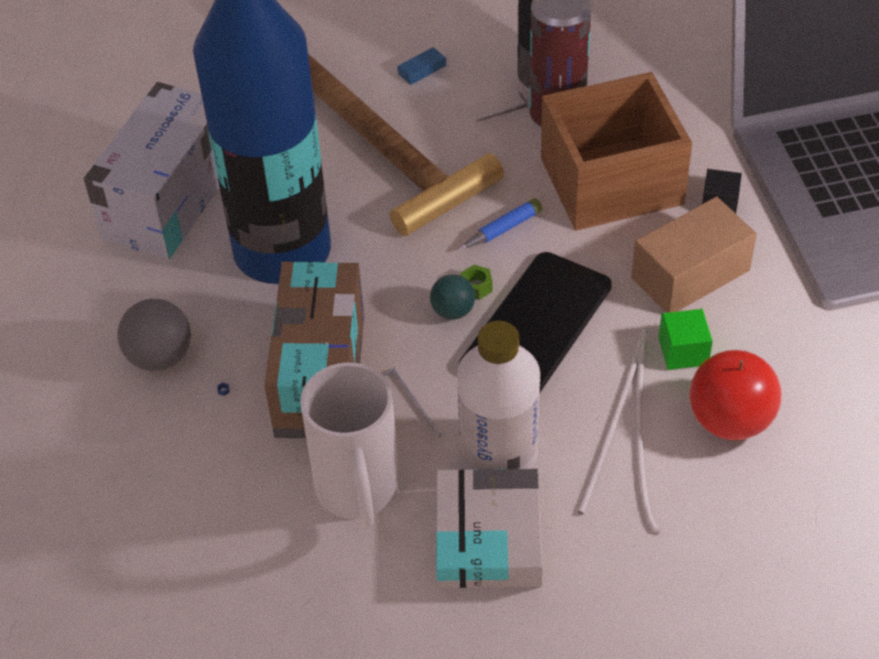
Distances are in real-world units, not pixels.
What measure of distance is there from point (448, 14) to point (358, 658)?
0.718 meters

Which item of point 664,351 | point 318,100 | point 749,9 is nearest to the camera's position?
point 664,351

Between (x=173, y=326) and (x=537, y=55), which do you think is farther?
(x=537, y=55)

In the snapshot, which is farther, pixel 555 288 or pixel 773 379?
pixel 555 288

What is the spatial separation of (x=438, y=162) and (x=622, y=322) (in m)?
0.250

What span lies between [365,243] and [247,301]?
11.9 centimetres

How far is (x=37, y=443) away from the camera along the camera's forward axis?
4.212ft

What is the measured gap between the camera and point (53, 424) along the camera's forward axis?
1295mm

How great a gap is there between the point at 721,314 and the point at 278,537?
16.55 inches

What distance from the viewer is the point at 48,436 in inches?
50.71

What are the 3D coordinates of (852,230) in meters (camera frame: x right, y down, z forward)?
(0.360, -0.087, 1.387)

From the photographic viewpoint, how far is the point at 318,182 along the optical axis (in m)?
1.327

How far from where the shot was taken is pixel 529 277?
1.368 meters

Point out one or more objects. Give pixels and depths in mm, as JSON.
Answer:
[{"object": "nut", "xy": [481, 275], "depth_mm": 1374}, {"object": "cube", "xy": [722, 187], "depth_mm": 1398}]

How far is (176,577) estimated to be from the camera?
3.941 ft

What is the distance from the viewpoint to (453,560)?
3.841 feet

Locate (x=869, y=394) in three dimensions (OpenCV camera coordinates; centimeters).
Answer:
(34.9, 5.2, 129.0)

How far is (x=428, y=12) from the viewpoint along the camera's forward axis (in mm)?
1606
